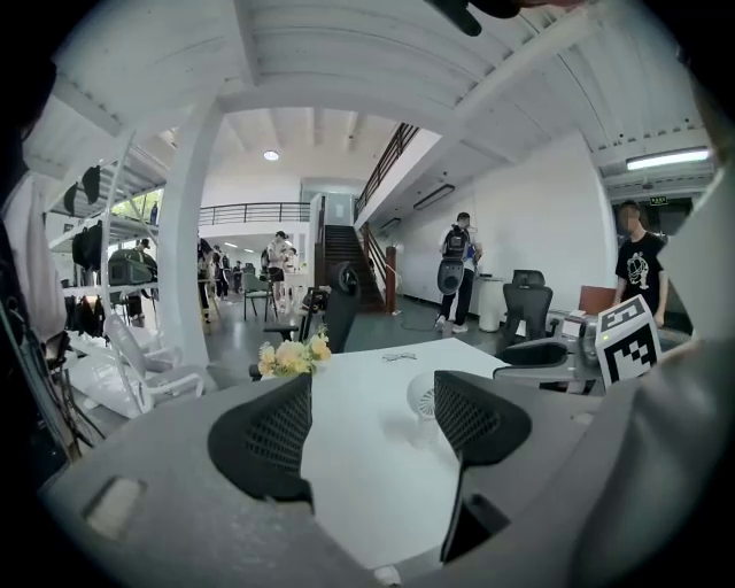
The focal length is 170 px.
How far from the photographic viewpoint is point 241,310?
3.182 meters

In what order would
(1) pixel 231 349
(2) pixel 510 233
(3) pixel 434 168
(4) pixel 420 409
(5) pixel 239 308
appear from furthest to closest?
(5) pixel 239 308, (3) pixel 434 168, (2) pixel 510 233, (1) pixel 231 349, (4) pixel 420 409

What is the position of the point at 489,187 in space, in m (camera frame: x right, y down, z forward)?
(1.981, -1.700, 2.308)

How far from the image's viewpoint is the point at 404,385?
44.7 centimetres

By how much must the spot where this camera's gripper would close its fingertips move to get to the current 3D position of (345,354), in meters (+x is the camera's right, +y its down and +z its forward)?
(-0.104, 0.191, 0.519)

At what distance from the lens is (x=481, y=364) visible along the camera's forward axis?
523 mm

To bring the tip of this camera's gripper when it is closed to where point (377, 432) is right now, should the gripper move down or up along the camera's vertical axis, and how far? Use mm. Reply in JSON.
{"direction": "down", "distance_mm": 234}

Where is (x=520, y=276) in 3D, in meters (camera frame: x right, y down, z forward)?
(1.517, -0.137, 1.432)

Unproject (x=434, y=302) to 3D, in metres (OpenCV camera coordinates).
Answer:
(1.588, 0.319, 4.150)

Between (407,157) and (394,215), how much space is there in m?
2.600

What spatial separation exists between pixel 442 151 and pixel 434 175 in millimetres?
1079

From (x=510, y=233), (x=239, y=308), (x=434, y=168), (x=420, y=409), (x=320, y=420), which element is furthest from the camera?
(x=239, y=308)

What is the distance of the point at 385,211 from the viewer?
4.655 metres

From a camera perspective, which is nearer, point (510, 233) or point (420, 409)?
point (420, 409)

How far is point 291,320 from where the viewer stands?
264.7 cm

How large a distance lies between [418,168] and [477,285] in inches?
83.95

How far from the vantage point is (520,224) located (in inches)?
75.34

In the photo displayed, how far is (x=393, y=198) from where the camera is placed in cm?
334.5

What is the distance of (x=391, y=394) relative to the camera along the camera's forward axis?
0.410 meters

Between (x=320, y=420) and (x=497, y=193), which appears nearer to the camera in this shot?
(x=320, y=420)

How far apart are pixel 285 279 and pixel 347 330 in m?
2.688

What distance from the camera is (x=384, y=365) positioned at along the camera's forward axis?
55.4 centimetres

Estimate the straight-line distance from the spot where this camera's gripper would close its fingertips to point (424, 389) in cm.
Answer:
18.3

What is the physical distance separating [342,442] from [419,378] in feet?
0.636

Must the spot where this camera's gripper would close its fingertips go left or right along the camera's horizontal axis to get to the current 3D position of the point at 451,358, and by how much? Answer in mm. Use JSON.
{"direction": "right", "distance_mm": 291}

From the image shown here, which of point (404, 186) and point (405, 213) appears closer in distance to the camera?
point (404, 186)

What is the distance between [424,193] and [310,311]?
358.3 cm
